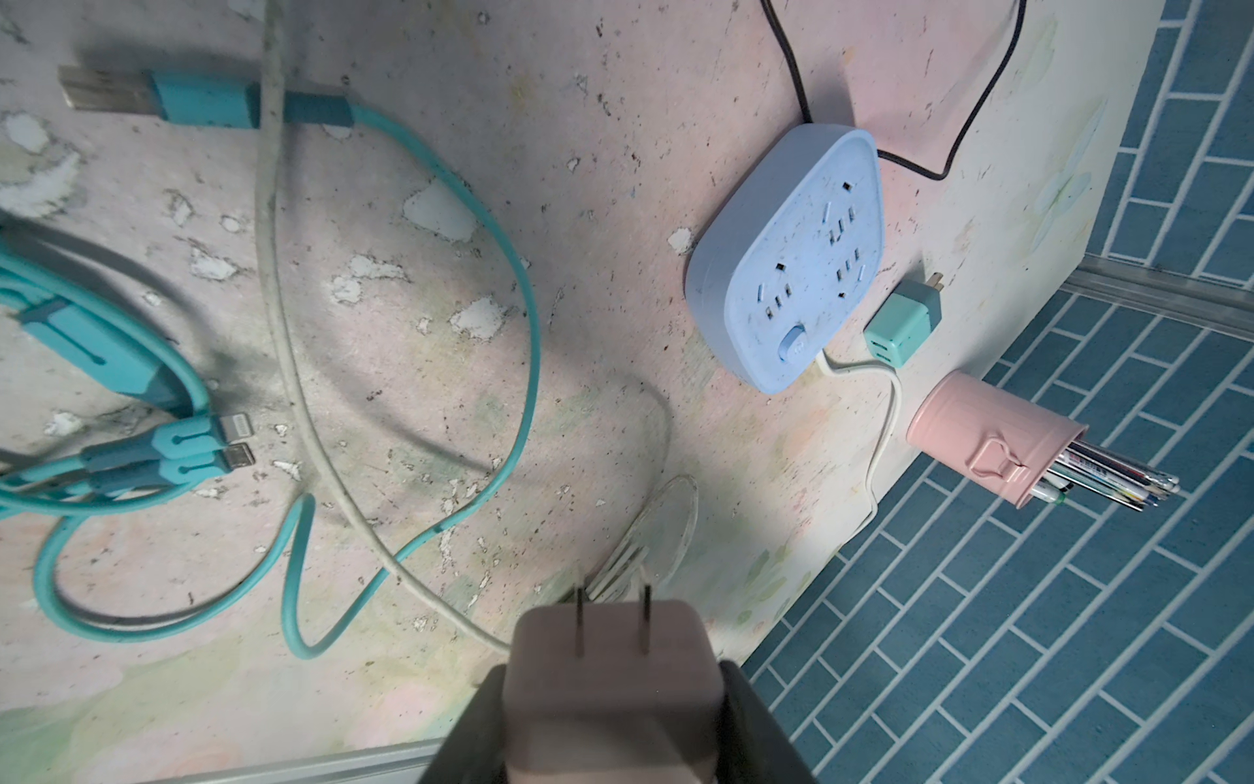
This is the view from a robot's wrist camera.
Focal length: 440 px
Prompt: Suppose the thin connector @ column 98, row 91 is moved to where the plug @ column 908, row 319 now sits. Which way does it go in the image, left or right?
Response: right

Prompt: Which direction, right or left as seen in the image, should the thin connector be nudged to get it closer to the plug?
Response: right

